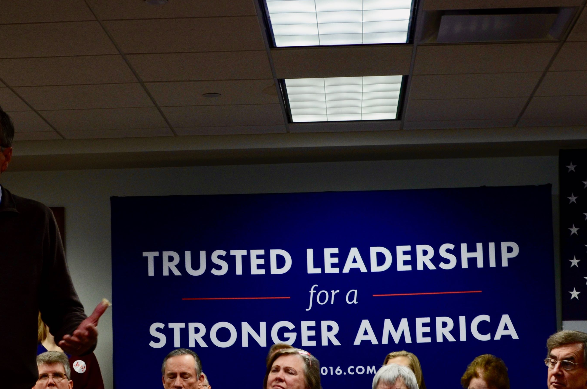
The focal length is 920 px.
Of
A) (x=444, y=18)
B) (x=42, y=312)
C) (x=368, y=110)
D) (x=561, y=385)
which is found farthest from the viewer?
(x=368, y=110)

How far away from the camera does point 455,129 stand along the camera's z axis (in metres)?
7.13

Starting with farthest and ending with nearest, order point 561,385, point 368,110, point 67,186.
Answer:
point 67,186 > point 368,110 > point 561,385

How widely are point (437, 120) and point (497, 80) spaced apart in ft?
3.47

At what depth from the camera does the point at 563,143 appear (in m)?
7.28

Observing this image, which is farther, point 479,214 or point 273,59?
point 479,214

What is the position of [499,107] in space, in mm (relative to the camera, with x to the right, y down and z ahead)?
(1436, -607, 6490)

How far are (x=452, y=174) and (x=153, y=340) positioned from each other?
9.25ft

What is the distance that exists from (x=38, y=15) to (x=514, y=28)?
2.44 m

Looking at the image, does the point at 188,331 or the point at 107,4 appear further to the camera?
the point at 188,331

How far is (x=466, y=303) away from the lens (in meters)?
7.10

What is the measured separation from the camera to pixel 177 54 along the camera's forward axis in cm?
515

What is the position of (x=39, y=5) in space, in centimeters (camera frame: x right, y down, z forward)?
(-120, -90, 432)

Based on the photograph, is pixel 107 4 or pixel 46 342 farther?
pixel 46 342

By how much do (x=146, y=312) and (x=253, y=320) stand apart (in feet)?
2.75

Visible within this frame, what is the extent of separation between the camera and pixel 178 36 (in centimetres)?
483

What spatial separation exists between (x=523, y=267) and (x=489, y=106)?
1.39 metres

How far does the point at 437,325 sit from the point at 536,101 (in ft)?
6.15

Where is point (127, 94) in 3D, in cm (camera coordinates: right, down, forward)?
(-107, -64, 590)

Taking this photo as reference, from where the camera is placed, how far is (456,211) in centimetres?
724

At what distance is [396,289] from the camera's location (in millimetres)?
7147

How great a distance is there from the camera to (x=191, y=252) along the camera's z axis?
23.6 ft

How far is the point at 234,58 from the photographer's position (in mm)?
5256
